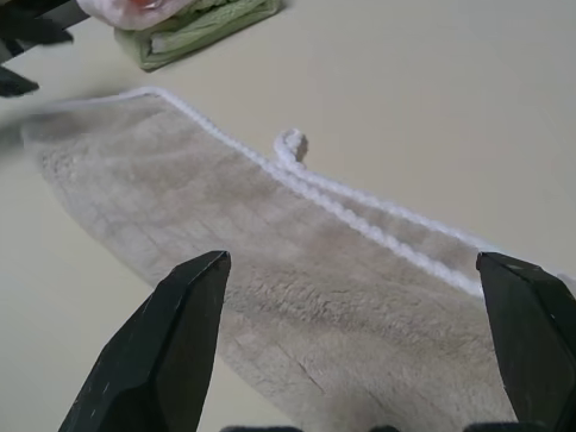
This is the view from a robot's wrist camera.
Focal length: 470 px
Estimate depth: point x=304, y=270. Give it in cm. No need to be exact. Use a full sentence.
The camera's distance to point x=304, y=270 comes out to 25 centimeters.
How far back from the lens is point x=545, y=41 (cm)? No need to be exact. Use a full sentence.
The distance between the lens and point x=545, y=41 is 34 centimeters.
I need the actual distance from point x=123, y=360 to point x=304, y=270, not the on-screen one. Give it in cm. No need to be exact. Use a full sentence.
The distance separating point x=123, y=360 and point x=304, y=270 is roughly 17 centimeters.
